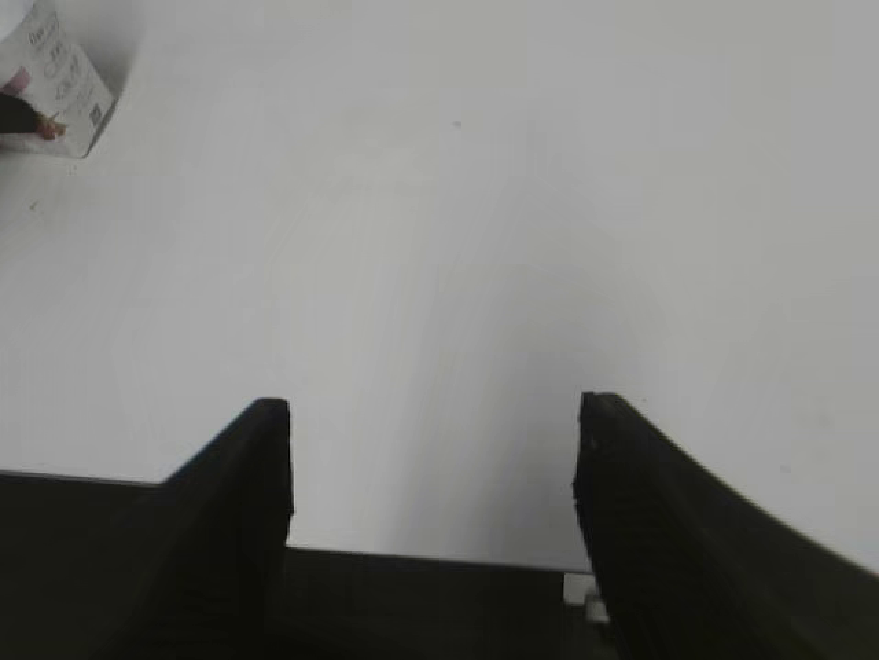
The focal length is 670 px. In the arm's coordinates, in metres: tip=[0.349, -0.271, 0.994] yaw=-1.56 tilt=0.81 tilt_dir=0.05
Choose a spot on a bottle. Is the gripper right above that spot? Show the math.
Bottle: pixel (55, 77)
Going straight down, the gripper lands at: (447, 528)
Gap right in the picture ≈ -0.211 m
Gap up in the picture ≈ 0.238 m
Picture right, in the arm's axes = (cos(yaw), sin(yaw)) = (cos(-1.56), sin(-1.56)) = (0.011, -1.000)
Picture up, in the arm's axes = (-sin(yaw), cos(yaw)) = (1.000, 0.011)
Move = gap right · picture right + gap up · picture up = -0.211 · (0.011, -1.000) + 0.238 · (1.000, 0.011) = (0.236, 0.214) m
Target = tip + move = (0.349, -0.271) + (0.236, 0.214) = (0.585, -0.057) m
Distance to move = √(0.236² + 0.214²) = 0.319 m
Lined up (within 0.02 m)? 0.319 ≥ 0.02, so no
